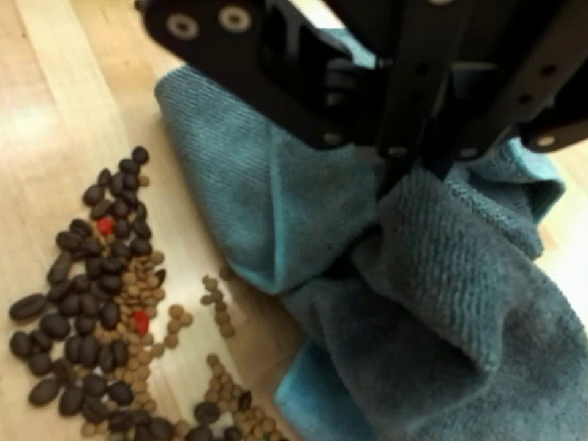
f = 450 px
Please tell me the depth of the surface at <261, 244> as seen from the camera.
25.1 cm.
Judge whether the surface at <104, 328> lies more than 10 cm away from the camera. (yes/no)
Yes.
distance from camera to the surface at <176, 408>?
24.6 cm.
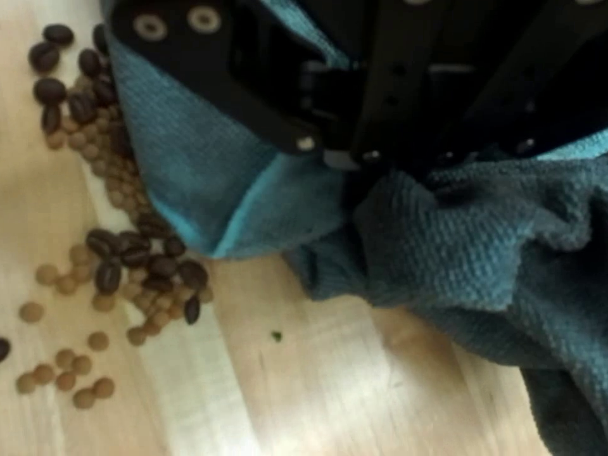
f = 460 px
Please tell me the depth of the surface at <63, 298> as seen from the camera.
17.5 cm.
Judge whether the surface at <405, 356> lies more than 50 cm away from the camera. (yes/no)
No.
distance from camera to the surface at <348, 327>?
19.7 cm.
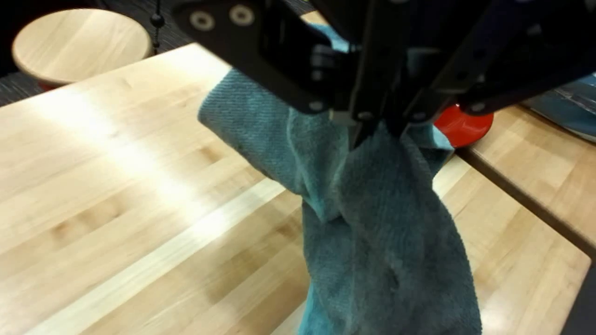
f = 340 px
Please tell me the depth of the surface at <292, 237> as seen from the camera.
31.3 cm.
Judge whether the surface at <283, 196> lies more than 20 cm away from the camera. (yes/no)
Yes.
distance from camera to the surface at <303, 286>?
29.0 cm.
